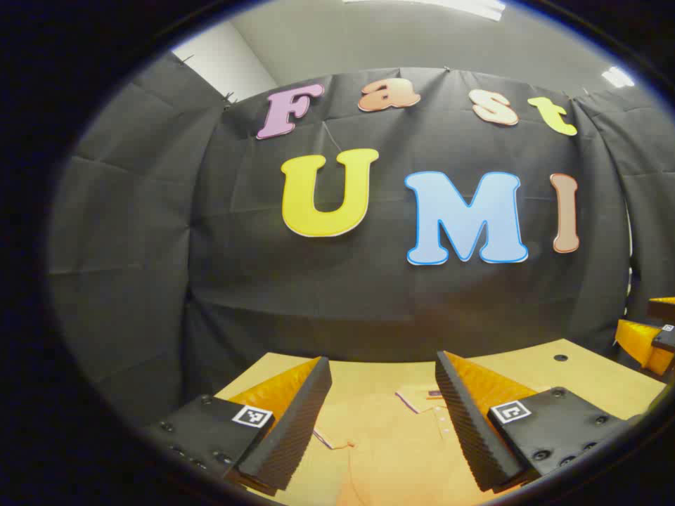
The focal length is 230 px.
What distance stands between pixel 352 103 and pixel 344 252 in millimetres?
740

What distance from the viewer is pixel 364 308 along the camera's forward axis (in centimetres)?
67.6

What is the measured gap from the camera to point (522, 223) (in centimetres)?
54.3

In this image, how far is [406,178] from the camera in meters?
0.67

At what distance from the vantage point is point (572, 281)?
0.47 meters

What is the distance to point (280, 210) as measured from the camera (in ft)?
2.60

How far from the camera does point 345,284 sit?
2.291 feet

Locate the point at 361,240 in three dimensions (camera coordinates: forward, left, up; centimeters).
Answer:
(69.8, -7.3, 4.4)

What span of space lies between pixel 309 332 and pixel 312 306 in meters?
0.11

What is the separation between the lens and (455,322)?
60.1 centimetres

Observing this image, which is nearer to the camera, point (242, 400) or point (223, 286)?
point (242, 400)

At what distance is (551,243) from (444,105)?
730 mm

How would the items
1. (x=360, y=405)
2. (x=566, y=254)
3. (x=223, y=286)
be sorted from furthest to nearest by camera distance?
1. (x=223, y=286)
2. (x=566, y=254)
3. (x=360, y=405)

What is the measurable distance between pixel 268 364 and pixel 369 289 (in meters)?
0.43

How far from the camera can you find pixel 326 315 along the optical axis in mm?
706

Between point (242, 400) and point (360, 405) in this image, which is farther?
point (360, 405)

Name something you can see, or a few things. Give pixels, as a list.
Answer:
- wooden table [592, 383]
- pale orange polo shirt [388, 450]
- short sleeve [349, 474]

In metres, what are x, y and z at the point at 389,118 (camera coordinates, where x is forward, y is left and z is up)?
(0.709, -0.172, 0.594)
